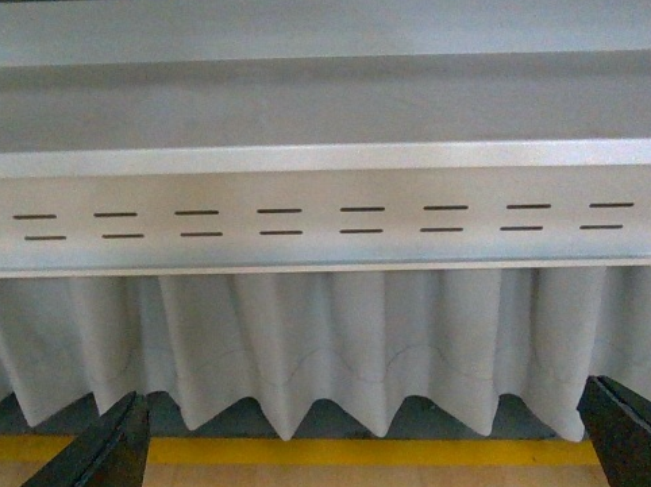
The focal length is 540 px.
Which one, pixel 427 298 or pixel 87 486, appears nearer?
pixel 87 486

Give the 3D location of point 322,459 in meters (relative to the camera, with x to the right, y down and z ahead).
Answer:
(-0.005, 0.311, 0.755)

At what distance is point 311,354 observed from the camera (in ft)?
2.64

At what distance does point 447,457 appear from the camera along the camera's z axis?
758mm

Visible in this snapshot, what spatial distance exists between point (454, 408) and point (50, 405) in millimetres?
568

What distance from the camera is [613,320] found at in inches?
29.41

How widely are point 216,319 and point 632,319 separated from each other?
22.49 inches

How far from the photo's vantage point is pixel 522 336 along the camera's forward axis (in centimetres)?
79.1

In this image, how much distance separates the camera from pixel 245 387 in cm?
77.7

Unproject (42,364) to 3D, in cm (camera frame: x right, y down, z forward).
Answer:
(-43.4, 18.7, 79.2)

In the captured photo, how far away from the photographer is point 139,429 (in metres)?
0.09

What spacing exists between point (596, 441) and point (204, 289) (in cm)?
68.3

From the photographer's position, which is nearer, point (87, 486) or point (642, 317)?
point (87, 486)

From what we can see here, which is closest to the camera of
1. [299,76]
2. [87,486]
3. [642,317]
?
[87,486]

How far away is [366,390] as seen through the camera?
2.509ft

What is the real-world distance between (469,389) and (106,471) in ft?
2.45

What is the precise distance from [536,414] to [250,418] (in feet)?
1.34

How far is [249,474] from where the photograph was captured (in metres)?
0.73

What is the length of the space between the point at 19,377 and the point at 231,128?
1.886 feet

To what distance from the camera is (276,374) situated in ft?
2.53

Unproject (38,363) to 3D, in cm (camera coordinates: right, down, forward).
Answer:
(-44.0, 18.4, 79.0)

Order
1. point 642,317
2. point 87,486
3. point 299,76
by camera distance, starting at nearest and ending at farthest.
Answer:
point 87,486, point 299,76, point 642,317
